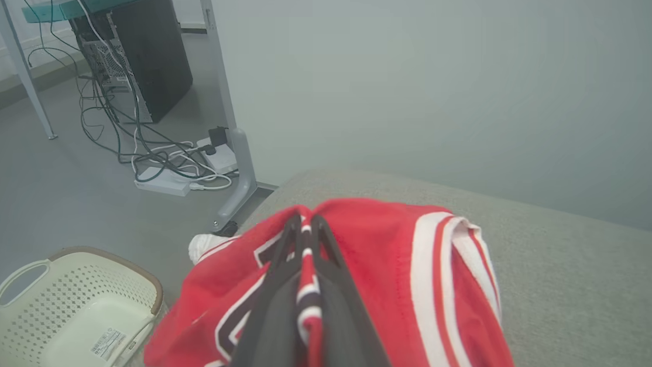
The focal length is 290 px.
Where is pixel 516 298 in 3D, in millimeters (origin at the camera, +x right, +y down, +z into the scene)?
(152, 92, 226)

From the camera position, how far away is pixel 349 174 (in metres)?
0.408

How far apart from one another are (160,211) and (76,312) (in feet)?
1.095

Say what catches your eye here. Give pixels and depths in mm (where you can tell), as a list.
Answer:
- red-and-white garment [418,296]
- cream laundry basket [55,325]: 495 mm

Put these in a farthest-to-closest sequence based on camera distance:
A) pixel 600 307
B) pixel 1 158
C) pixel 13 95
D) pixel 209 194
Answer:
pixel 13 95 > pixel 1 158 > pixel 209 194 > pixel 600 307

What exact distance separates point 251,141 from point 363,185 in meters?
0.429

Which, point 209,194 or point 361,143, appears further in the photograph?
point 209,194

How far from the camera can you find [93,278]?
0.540 m

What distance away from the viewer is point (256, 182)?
797mm

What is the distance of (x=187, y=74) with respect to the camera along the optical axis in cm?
149.9

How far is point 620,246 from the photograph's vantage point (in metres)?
0.276

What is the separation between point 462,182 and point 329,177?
0.339 m

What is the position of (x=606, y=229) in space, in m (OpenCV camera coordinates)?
(0.296, 0.048, 0.300)

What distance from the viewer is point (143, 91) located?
1.117 metres

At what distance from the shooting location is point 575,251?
10.60 inches

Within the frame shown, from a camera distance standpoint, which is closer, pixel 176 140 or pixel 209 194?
pixel 209 194

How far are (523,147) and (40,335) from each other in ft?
3.134

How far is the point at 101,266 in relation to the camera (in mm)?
530
